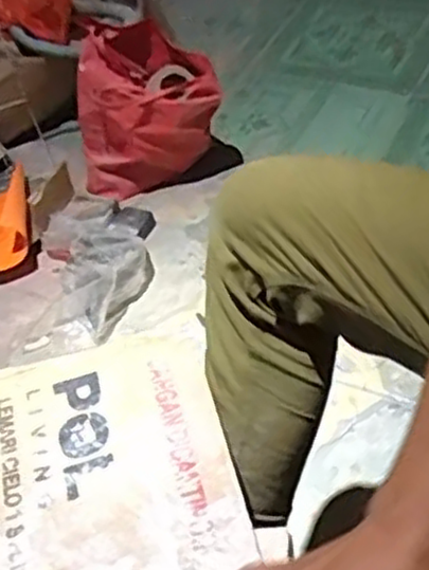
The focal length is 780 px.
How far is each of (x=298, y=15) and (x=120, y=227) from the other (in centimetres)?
83.5

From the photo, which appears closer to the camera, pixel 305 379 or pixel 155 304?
pixel 305 379

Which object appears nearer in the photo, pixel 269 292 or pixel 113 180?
pixel 269 292

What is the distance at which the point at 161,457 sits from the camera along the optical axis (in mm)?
627

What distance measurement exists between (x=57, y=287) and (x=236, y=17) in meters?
0.940

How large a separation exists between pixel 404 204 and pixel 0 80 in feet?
3.775

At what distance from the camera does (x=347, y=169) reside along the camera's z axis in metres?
0.618

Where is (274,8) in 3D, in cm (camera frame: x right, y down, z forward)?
(15.1, -68.6, 195.2)

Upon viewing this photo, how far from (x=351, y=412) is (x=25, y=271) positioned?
2.113ft

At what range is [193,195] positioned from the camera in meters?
1.515

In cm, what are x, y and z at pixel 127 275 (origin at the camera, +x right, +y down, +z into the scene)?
(-14.9, -1.6, 135.4)

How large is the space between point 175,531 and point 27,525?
0.115 m

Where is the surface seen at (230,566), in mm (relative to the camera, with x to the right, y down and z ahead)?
(11, 201, 557)

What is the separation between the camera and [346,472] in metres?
1.075

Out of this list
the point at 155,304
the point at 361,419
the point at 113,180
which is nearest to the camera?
the point at 361,419

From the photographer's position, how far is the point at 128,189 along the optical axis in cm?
150.7

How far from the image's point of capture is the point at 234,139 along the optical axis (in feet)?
5.305

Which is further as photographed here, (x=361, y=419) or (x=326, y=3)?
(x=326, y=3)

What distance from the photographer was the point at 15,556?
584 millimetres

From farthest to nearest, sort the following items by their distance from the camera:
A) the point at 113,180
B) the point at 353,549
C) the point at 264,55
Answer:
the point at 264,55, the point at 113,180, the point at 353,549

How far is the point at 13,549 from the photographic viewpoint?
58.7 cm

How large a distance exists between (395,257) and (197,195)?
3.144ft

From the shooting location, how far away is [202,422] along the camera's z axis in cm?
64.4
